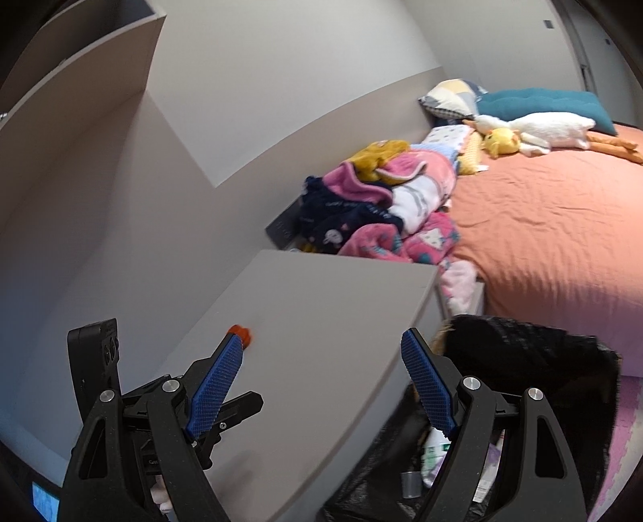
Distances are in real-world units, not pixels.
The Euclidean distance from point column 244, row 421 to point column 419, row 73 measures 82.5 inches.
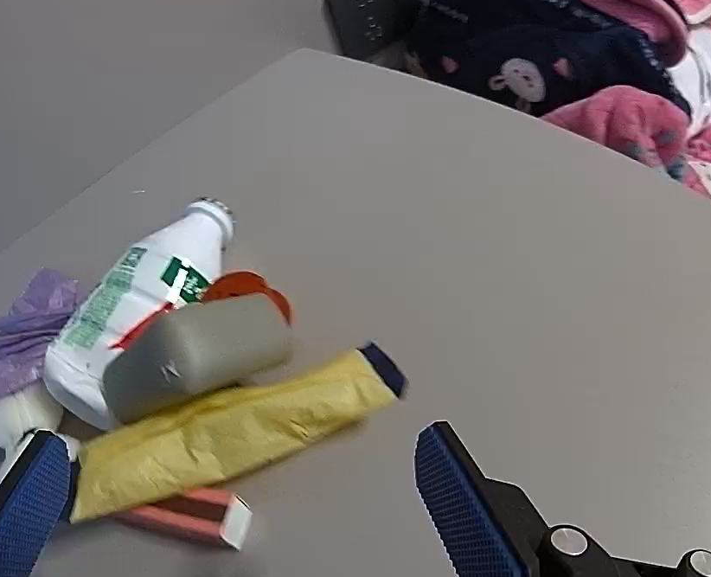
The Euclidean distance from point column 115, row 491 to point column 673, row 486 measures 8.7 inches.
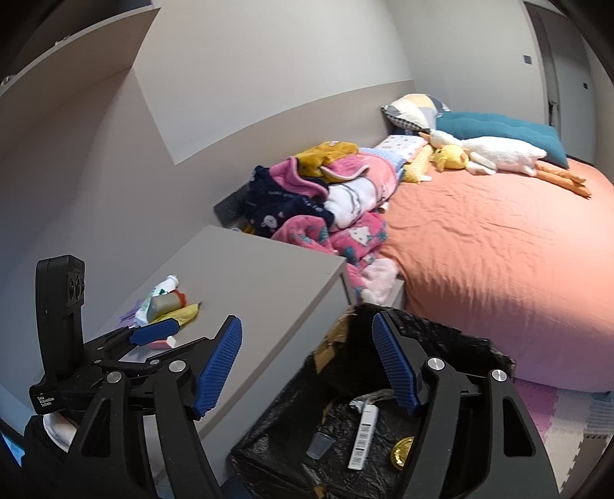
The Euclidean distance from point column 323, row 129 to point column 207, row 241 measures 30.2 inches.
